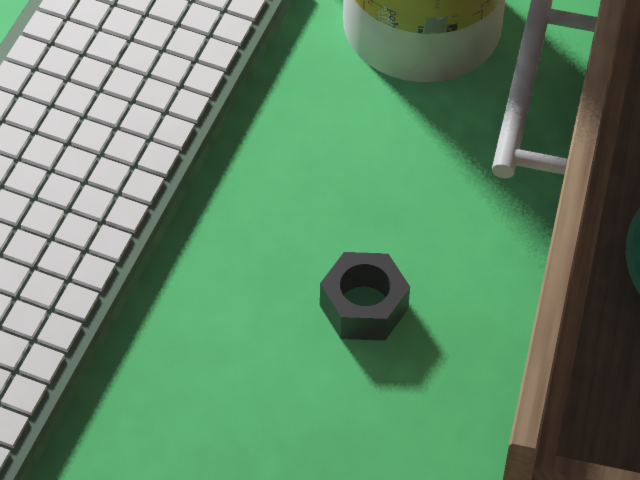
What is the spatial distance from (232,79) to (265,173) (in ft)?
0.185

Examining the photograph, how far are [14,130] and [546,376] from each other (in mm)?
340

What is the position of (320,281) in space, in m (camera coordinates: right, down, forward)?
(0.000, 0.021, 1.029)

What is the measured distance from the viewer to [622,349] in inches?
38.88

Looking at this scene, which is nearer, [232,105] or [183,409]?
[183,409]

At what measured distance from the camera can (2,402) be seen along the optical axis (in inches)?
38.13

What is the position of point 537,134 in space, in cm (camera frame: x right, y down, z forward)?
(11.5, -5.6, 108.4)

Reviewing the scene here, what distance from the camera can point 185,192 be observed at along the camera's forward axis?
41.54 inches

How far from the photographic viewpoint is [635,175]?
1047 mm

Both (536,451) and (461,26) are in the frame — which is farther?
(461,26)

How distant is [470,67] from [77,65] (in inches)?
8.32

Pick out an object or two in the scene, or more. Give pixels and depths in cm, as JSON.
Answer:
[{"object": "nut", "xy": [370, 276], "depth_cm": 101.9}]

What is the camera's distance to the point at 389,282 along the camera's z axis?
39.66 inches

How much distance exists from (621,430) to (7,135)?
13.77 inches

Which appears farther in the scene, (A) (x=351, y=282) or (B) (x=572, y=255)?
(A) (x=351, y=282)

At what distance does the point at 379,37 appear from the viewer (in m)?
1.086

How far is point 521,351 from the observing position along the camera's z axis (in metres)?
1.007

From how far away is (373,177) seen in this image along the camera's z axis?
106.7cm
